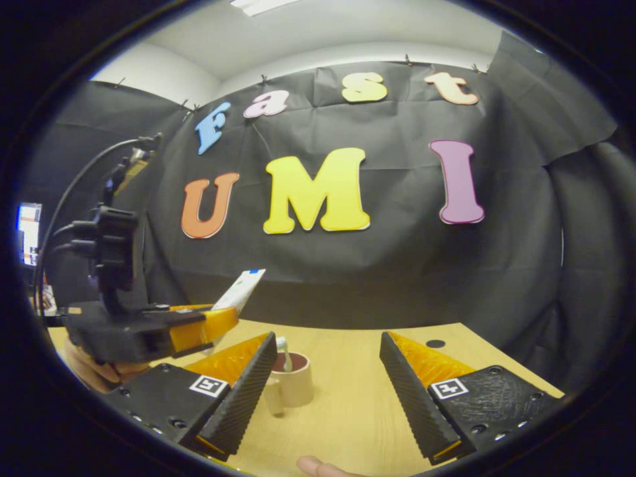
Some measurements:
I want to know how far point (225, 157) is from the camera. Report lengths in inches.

33.7 in

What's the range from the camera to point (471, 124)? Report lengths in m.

0.500 m

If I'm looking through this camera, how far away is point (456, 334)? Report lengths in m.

0.451 m

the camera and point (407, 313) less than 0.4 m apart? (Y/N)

N

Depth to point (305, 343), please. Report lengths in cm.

52.9 cm

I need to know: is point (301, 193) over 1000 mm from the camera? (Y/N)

N

